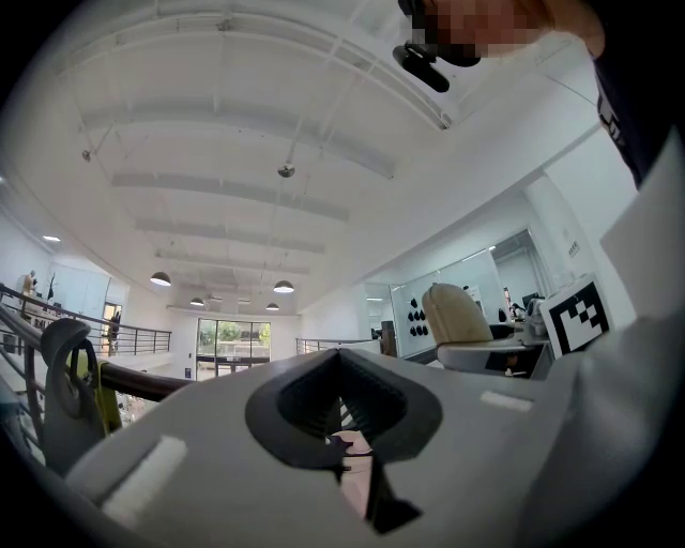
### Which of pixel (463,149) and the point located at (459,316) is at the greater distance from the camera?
pixel (463,149)

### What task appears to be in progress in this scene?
Possibly handling a pale pink item; unclear

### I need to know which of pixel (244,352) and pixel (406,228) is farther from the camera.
pixel (244,352)

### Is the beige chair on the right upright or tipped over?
Upright

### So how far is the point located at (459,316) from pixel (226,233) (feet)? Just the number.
16

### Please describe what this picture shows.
A wide-angle view shows a bright indoor space with a white beamed ceiling, hanging lamps, metal railings, a beige chair and a black-and-white square marker, with dark gripper jaws in the foreground and part of a person's arm at the upper right.

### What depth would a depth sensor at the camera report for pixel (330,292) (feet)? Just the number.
15

